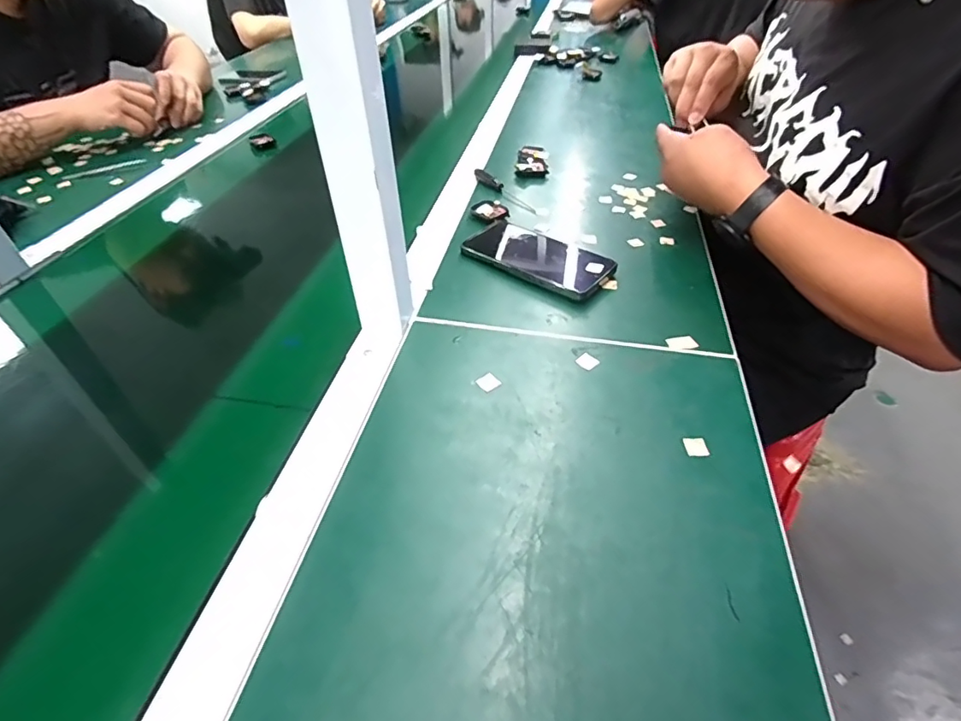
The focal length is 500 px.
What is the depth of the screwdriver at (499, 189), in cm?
68.2
